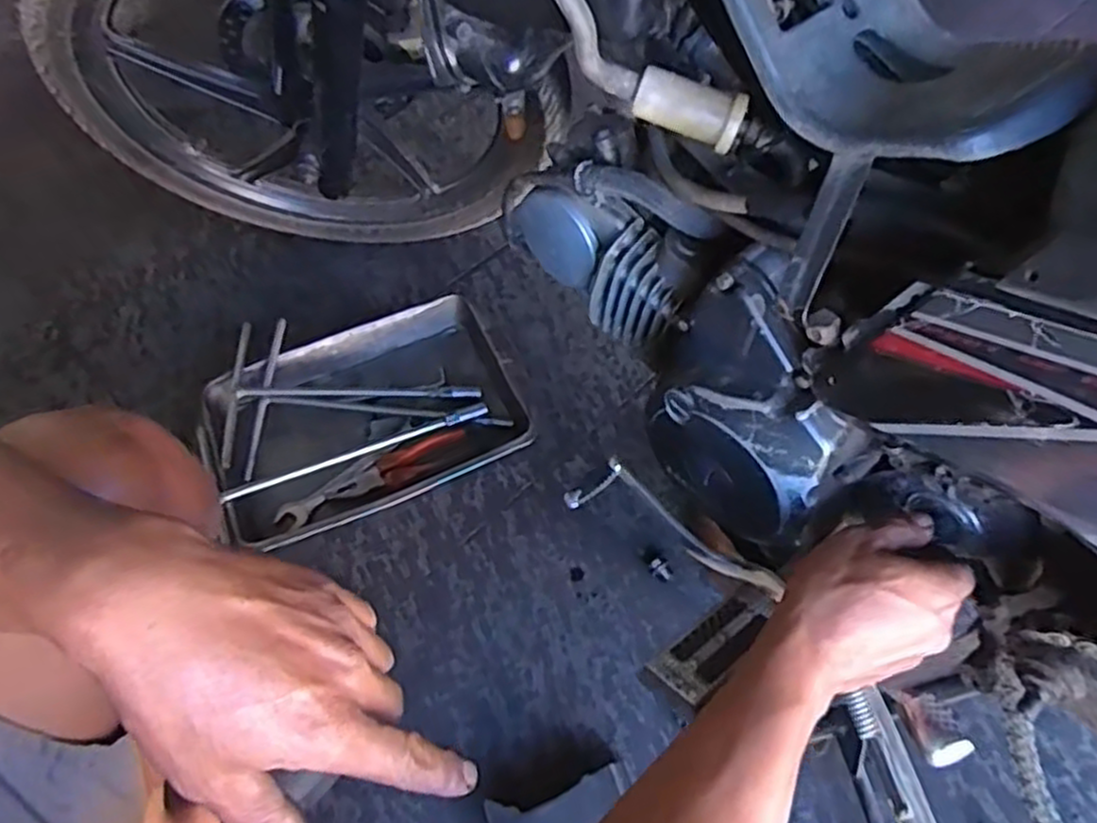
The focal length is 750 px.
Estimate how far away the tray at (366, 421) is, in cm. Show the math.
Edges: (202, 460), (512, 360)
True size ≈ 37.7 cm
Size in the image = √((512 - 202)² + (460 - 360)²) = 326 px
Depth = focal length · true size / size in the image = 750 · 37.7 / 326 = 86.7 cm
